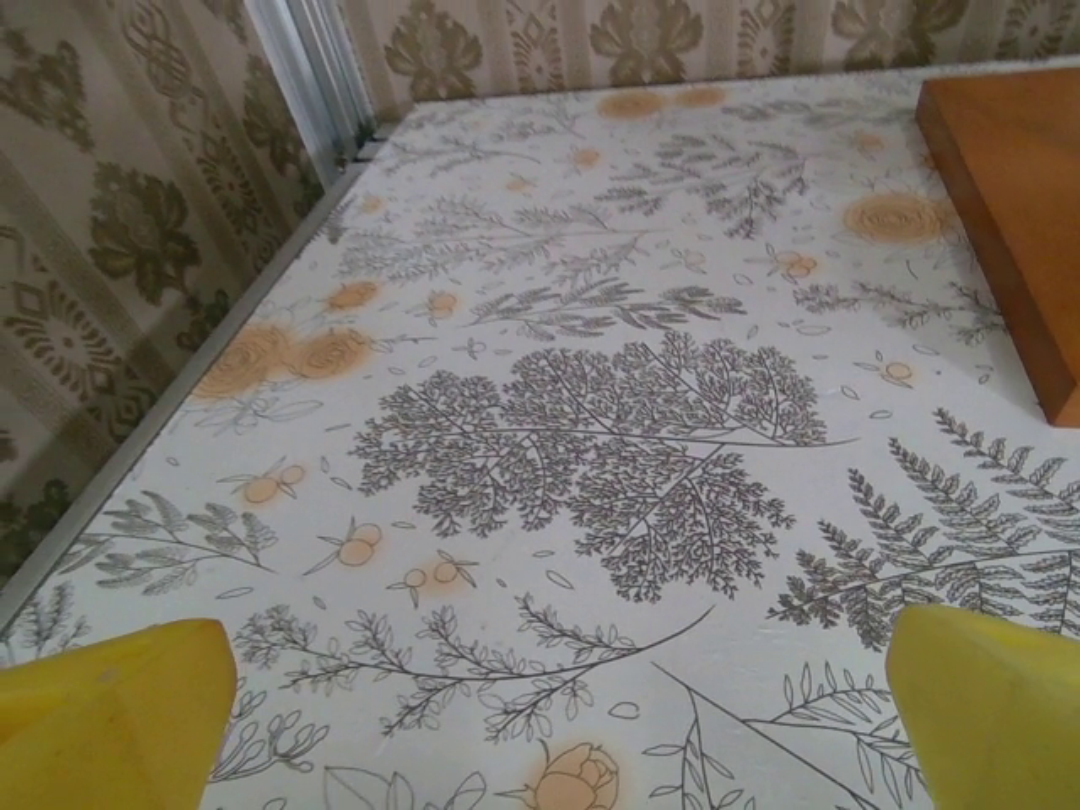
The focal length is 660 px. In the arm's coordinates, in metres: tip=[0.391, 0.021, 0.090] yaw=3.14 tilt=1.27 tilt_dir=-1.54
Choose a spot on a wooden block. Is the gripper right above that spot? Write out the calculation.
Wooden block: pixel (1003, 130)
Where the gripper would land: (602, 801)
Offset right in the picture ≈ 0.189 m
Offset up in the picture ≈ 0.234 m
Picture right, in the arm's axes = (cos(yaw), sin(yaw)) = (cos(3.14), sin(3.14)) = (-1.000, 0.002)
Picture up, in the arm's axes = (-sin(yaw), cos(yaw)) = (-0.002, -1.000)
Move = offset right × picture right + offset up × picture up = 0.189 × (-1.000, 0.002) + 0.234 × (-0.002, -1.000) = (-0.189, -0.234) m
Goal = tip + move = (0.391, 0.021) + (-0.189, -0.234) = (0.202, -0.213) m
Distance to move = √((-0.189)² + (-0.234)²) = 0.301 m
Lined up (within 0.02 m)? 0.301 ≥ 0.02, so no
